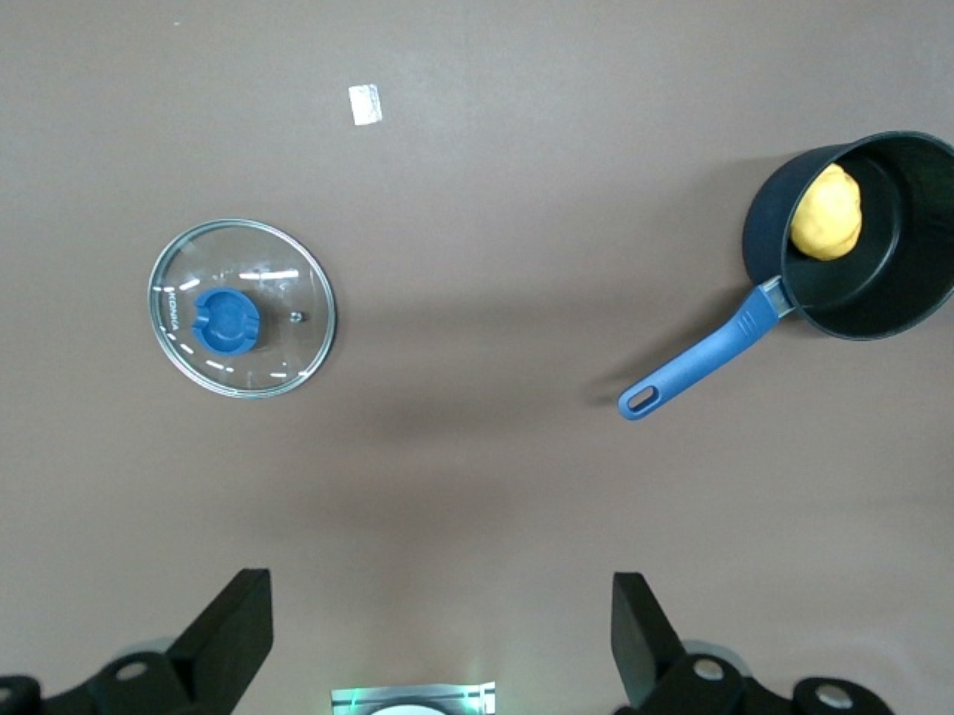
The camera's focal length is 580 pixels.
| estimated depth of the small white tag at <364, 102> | 49.1 cm |
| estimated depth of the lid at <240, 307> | 49.6 cm |
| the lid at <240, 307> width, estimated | 17.1 cm |
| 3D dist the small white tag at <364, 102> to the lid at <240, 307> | 20.6 cm |
